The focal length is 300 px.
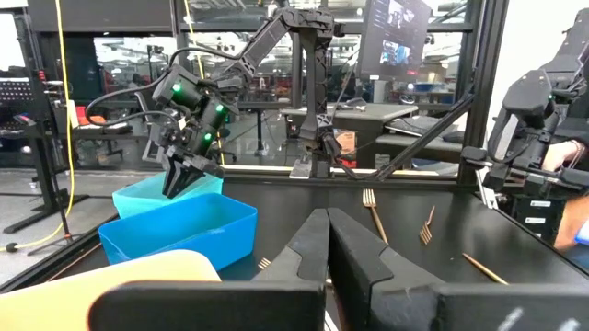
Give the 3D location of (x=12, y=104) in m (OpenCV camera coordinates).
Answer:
(-1.888, -0.427, 1.958)

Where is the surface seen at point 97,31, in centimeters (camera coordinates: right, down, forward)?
(-229.5, -157.3, 338.4)

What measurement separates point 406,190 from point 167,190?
53.2 centimetres

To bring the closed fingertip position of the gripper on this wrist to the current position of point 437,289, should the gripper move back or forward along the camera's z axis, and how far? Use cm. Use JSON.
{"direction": "back", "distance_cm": 7.3}

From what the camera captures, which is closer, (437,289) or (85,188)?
(437,289)

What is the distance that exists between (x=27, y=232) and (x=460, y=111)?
291.8 centimetres

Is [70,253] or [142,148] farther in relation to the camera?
[142,148]

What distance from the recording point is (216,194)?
1.680 ft

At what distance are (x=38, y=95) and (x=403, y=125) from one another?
7.463ft

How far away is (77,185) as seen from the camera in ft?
10.422

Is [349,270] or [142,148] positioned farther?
[142,148]

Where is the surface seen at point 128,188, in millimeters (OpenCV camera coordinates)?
(-305, 37, 536)

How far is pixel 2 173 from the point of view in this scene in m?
3.420

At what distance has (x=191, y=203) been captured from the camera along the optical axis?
49.0 cm

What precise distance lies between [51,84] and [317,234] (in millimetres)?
2530

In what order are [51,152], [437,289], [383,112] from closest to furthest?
[437,289] → [383,112] → [51,152]

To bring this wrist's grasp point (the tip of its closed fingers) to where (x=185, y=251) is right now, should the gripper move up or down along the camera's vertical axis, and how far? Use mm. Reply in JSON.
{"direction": "down", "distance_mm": 65}

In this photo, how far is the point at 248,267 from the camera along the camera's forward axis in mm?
418

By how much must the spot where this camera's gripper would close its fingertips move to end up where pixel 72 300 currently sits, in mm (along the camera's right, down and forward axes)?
(-210, 98, 153)

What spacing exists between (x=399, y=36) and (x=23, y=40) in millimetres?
4227

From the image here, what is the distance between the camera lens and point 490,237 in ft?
1.634

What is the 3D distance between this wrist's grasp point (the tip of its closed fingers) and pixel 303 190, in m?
0.605

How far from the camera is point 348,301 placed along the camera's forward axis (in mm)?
75

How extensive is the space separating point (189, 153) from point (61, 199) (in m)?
2.745

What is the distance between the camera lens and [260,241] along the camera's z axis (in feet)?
1.603

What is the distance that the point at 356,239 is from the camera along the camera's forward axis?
7.8 cm

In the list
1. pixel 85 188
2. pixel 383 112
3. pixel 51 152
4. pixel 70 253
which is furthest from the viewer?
pixel 85 188
